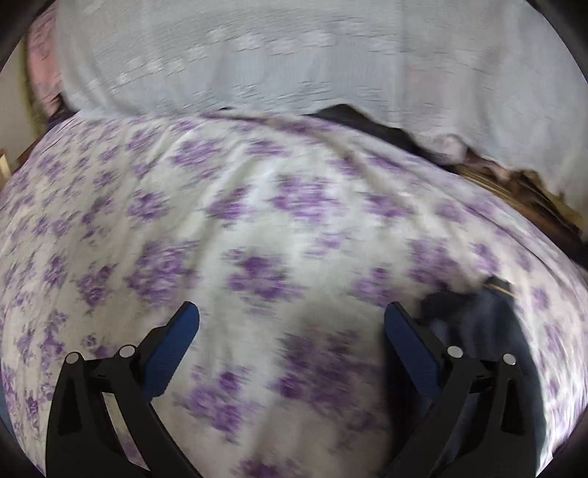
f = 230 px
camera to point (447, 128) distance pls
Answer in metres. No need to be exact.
About 0.31 m.
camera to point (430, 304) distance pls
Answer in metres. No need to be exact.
About 0.17 m.
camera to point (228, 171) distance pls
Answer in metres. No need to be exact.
About 0.24 m.
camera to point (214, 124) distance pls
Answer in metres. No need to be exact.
About 0.32 m.
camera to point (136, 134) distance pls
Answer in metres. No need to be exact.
About 0.31 m.
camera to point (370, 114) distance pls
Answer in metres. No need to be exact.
About 0.36 m.
